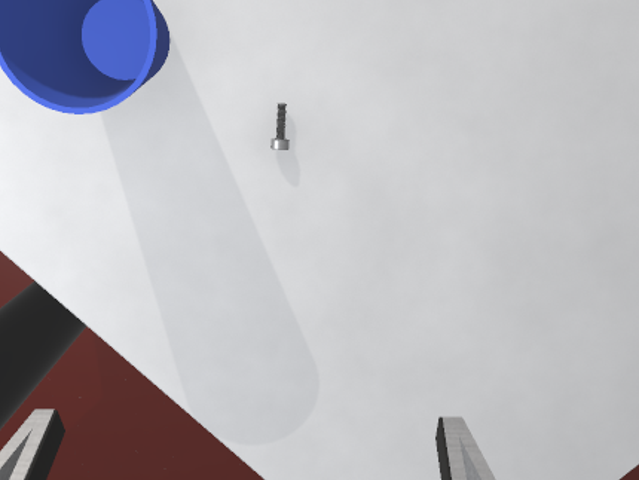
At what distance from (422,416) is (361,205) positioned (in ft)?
0.521

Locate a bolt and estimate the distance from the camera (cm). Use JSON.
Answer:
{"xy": [280, 131], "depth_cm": 40.3}

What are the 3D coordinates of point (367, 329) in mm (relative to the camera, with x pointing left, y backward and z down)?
(-33, -446, 61)

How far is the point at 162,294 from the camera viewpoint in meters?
0.436

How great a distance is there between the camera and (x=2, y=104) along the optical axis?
15.82 inches

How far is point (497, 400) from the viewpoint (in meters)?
0.462

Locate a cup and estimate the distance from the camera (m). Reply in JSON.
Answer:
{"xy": [75, 27], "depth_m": 0.379}

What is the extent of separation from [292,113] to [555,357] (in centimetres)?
24.6

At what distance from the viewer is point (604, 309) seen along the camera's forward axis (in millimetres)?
447

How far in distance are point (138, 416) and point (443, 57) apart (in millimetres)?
960

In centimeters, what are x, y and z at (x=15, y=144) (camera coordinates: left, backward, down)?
(19.0, -40.8, -6.0)

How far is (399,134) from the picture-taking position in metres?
0.413

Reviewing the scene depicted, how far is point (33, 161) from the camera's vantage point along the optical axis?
1.349ft

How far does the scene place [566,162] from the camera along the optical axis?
420 mm

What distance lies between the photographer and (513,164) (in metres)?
0.420
